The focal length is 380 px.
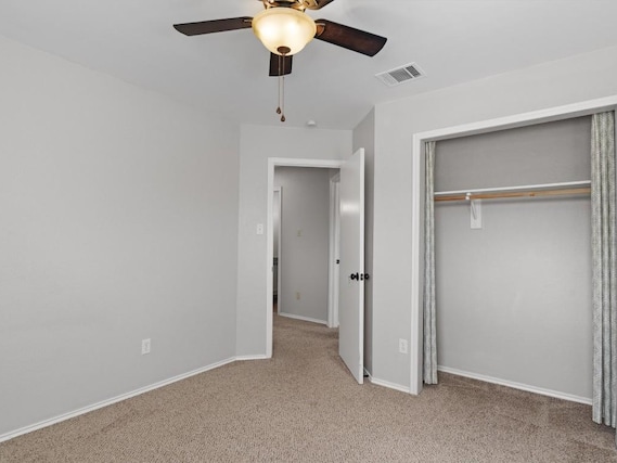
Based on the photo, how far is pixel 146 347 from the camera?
3.02 meters

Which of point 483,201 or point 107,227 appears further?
point 483,201

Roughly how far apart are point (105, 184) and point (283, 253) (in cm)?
345

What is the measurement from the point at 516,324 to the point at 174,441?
8.94 feet

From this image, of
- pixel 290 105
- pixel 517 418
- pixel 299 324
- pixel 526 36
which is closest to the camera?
pixel 526 36

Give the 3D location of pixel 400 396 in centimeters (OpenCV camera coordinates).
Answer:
(71, 128, 293)

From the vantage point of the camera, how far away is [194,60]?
2508 millimetres

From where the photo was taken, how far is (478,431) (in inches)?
95.2

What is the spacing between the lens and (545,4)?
1883 millimetres

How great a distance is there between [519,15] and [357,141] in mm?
1966

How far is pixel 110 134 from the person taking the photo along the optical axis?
2.79 metres

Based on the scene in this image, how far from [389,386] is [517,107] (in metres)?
2.31

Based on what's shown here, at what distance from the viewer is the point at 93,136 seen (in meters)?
2.69

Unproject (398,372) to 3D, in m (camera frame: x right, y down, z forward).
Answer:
(0.73, 1.15, 3.08)

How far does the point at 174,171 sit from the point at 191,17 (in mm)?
1463

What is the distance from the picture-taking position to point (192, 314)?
339 cm

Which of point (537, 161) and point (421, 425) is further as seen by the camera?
point (537, 161)

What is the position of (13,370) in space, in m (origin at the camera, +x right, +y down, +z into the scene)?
(-1.79, 0.84, 2.28)

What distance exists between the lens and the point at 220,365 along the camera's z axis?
11.8 ft

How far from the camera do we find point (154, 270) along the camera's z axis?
10.1ft

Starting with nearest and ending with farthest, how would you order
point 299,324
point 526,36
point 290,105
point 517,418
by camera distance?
point 526,36 → point 517,418 → point 290,105 → point 299,324

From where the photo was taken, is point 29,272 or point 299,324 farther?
point 299,324

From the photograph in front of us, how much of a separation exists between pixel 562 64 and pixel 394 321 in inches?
84.5
